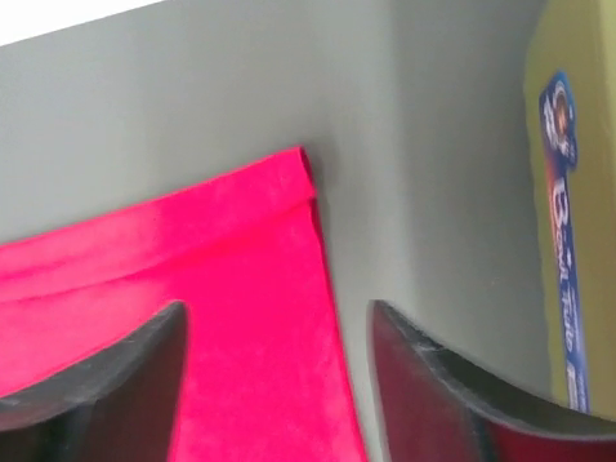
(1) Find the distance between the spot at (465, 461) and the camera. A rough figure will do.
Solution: 7cm
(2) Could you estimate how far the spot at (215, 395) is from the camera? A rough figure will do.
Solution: 27cm
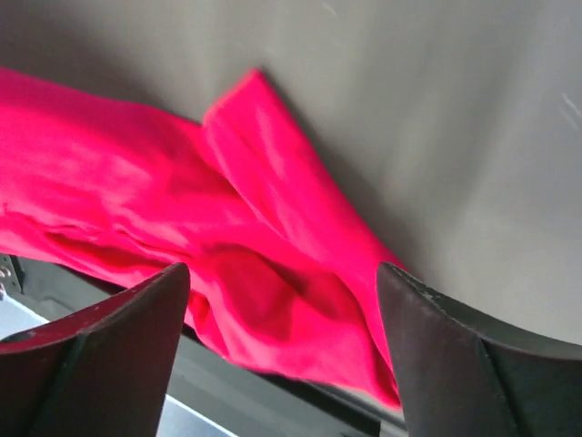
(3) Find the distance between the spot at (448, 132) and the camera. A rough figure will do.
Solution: 16cm
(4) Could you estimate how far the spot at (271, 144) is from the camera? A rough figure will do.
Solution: 19cm
